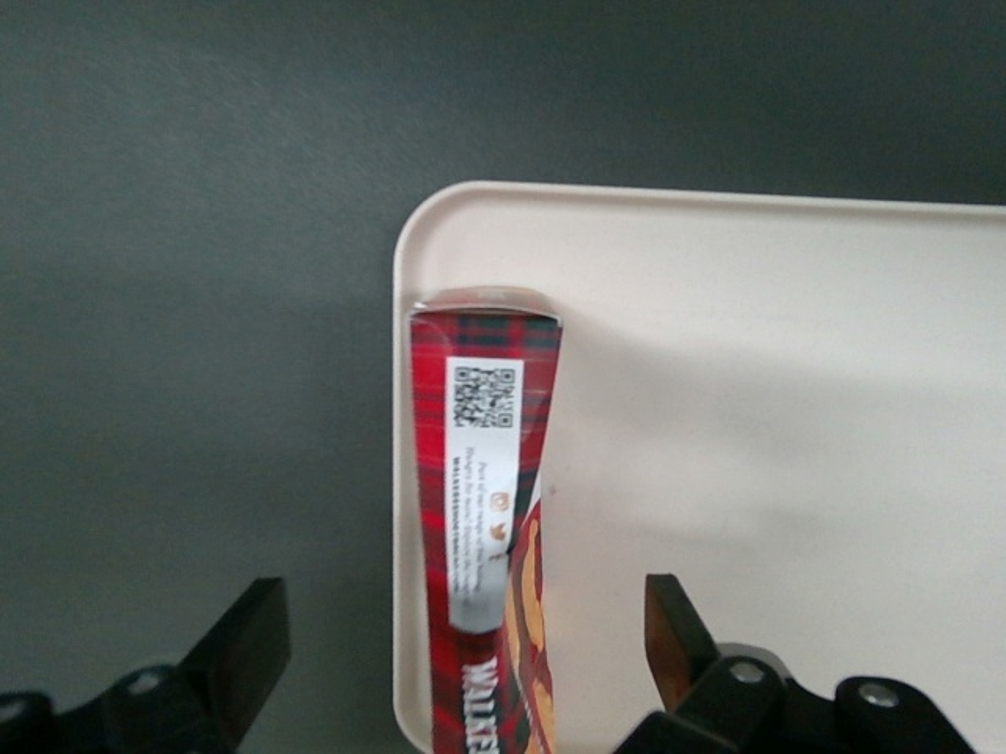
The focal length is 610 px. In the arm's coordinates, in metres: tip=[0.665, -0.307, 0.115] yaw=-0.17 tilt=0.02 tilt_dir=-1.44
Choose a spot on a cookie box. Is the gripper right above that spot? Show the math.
Cookie box: pixel (480, 536)
Where the gripper would land: (462, 580)
Offset right in the picture ~ 0.005 m
Offset up in the picture ~ 0.013 m
Picture right, in the arm's axes = (cos(yaw), sin(yaw)) = (cos(-0.17), sin(-0.17)) = (0.986, -0.169)
Picture up, in the arm's axes = (-sin(yaw), cos(yaw)) = (0.169, 0.986)
Move = offset right * picture right + offset up * picture up = 0.005 * (0.986, -0.169) + 0.013 * (0.169, 0.986) = (0.007, 0.012) m
Target = tip + move = (0.665, -0.307) + (0.007, 0.012) = (0.672, -0.295) m
Distance to move = sqrt(0.007**2 + 0.012**2) = 0.014 m
Lined up (within 0.02 m)? 0.014 < 0.02, so yes
